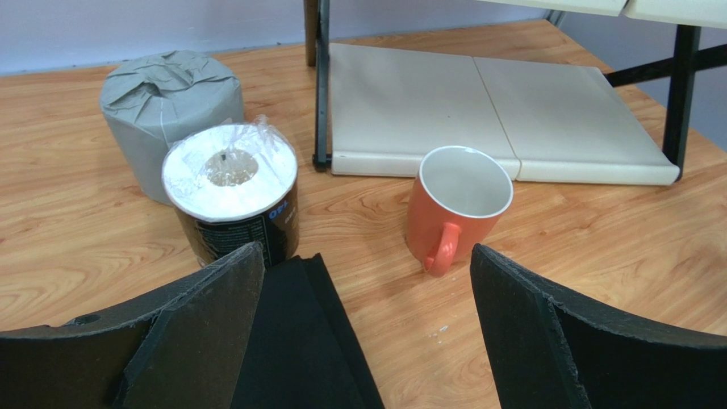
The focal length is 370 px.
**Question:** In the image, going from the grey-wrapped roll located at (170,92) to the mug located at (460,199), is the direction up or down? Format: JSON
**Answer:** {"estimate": "down"}

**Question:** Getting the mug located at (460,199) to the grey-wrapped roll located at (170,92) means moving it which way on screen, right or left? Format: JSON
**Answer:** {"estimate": "left"}

